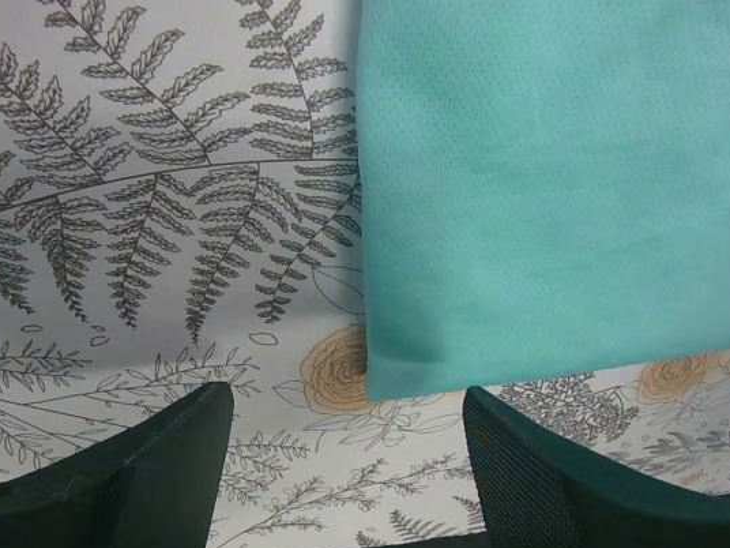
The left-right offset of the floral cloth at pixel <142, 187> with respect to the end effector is 47 millimetres to the left.
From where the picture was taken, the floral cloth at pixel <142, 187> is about 126 millimetres away.
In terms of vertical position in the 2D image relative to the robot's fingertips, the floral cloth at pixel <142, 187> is further up.
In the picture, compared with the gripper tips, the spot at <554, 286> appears higher.
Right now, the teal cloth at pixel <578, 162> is 86 millimetres from the gripper tips.
